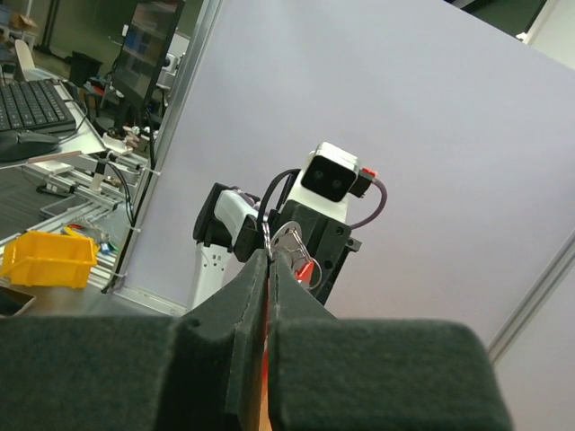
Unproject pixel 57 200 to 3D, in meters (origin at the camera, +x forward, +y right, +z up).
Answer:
(2.713, -1.776, 0.099)

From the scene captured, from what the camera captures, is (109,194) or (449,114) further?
(109,194)

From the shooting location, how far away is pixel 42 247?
2.785ft

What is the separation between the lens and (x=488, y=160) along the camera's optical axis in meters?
0.83

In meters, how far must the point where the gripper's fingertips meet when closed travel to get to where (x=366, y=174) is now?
0.19

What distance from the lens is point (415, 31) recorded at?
2.458ft

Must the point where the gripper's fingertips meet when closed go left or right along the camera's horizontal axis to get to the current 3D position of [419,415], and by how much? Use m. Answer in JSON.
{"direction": "right", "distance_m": 0.017}

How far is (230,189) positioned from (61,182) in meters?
0.93

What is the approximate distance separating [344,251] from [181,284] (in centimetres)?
71.9

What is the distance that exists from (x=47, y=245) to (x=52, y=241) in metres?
0.01

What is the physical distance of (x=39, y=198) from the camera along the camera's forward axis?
102.88 inches

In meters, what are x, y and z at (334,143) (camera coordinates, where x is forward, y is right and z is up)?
(0.820, 0.117, 0.164)

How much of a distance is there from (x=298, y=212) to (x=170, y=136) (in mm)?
616

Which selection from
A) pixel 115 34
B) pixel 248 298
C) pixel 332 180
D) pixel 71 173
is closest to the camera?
pixel 248 298

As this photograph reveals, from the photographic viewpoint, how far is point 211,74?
0.78 meters

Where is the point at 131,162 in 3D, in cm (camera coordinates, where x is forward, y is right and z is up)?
(174.5, -76.7, 25.2)

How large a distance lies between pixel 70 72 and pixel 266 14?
576.6 cm

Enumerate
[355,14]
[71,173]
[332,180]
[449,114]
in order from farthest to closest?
[71,173] > [449,114] > [355,14] > [332,180]

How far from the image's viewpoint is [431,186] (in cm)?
84.7

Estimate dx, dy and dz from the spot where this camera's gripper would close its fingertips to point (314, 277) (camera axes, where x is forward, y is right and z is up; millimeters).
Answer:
(124, 29, -30)

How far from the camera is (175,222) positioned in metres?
0.88

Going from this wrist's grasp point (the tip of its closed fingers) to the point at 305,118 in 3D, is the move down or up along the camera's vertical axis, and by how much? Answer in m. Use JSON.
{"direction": "up", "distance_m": 0.236}

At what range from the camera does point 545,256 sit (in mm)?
890

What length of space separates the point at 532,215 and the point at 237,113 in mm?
764

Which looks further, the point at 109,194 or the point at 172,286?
the point at 109,194

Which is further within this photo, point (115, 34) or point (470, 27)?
point (115, 34)

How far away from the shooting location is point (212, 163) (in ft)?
2.74
